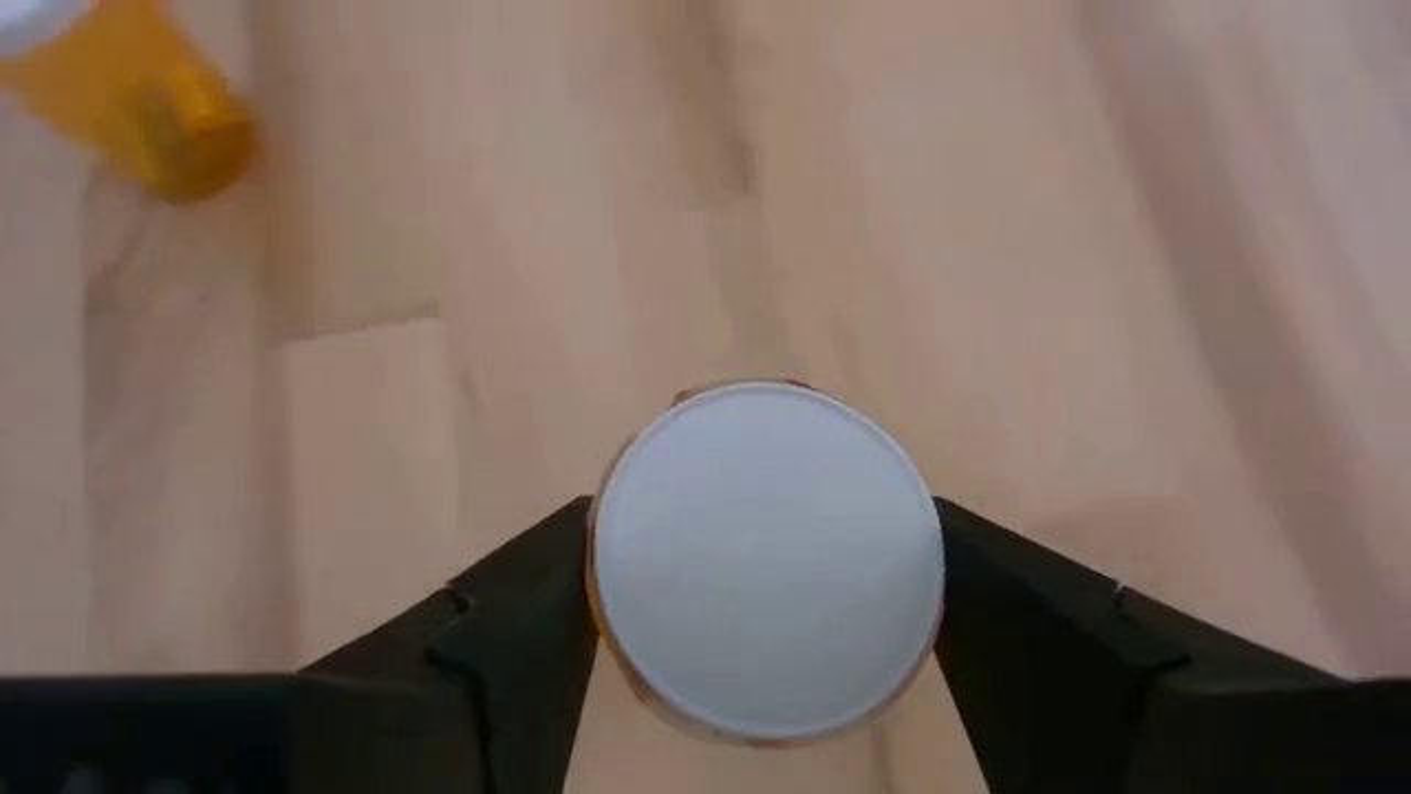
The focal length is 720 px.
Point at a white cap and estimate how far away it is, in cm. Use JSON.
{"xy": [772, 552], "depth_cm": 9.2}
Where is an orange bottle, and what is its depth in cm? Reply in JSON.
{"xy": [104, 69], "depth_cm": 16.5}
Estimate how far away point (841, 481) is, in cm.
9.4
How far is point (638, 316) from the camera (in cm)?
19.1
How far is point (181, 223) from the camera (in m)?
0.193
